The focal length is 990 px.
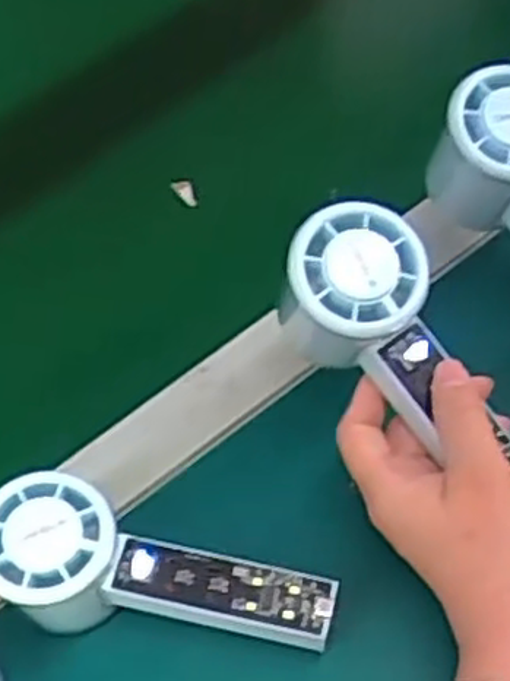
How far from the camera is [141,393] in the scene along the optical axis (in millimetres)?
907

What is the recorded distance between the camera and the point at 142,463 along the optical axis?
48.9 centimetres

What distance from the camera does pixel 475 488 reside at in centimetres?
38.8

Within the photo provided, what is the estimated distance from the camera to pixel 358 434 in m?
0.428

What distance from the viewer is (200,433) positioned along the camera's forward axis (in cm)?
50.1

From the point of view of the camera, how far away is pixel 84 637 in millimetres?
444

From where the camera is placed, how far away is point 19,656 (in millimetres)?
444

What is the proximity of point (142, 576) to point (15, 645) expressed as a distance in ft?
0.259

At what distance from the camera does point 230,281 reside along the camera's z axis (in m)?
0.892

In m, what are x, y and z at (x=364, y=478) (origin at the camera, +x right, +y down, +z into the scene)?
(0.047, 0.059, 0.414)

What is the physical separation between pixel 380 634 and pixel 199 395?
0.161 meters

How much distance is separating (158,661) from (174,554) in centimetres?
5.4

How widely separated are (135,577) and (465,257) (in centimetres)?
25.0

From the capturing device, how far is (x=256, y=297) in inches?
36.24

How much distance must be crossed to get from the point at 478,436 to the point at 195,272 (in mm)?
494

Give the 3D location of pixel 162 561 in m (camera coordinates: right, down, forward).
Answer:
(-0.039, 0.095, 0.420)

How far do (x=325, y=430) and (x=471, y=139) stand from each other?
151 mm

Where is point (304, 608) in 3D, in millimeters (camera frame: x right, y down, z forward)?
(21, 114, 410)
